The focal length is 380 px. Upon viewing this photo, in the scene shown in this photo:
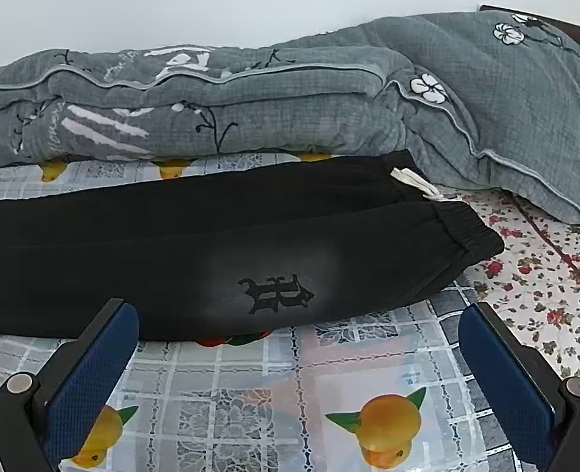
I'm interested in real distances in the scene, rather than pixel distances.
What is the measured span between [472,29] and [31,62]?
2.968 ft

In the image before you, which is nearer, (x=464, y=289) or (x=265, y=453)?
(x=265, y=453)

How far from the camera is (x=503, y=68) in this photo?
526 mm

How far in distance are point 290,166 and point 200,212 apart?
16.7 cm

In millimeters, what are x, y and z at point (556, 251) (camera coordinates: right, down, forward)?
(368, 31, 439)

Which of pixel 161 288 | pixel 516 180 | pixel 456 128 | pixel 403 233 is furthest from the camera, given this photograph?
pixel 456 128

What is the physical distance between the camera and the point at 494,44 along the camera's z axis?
55.7 centimetres

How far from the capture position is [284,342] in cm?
35.5

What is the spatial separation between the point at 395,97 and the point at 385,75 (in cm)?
4.3

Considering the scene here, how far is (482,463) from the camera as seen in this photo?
243mm

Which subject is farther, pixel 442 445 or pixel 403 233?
pixel 403 233

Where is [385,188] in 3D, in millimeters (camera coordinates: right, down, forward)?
(139, -68, 538)

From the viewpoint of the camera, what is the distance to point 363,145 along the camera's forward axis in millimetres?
614

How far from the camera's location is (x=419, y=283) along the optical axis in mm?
380

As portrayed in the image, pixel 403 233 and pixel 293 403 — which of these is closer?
pixel 293 403

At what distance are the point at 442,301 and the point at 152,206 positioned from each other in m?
0.42

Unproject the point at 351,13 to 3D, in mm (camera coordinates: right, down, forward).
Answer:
(149, -535, 804)

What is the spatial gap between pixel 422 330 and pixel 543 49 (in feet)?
1.81

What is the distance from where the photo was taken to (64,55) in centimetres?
58.9

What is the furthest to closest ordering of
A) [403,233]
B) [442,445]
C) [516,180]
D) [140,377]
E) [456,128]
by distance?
[456,128] → [516,180] → [403,233] → [140,377] → [442,445]

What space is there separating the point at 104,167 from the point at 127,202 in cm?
12.8

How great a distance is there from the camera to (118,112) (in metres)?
0.59

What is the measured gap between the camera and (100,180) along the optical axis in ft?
1.98
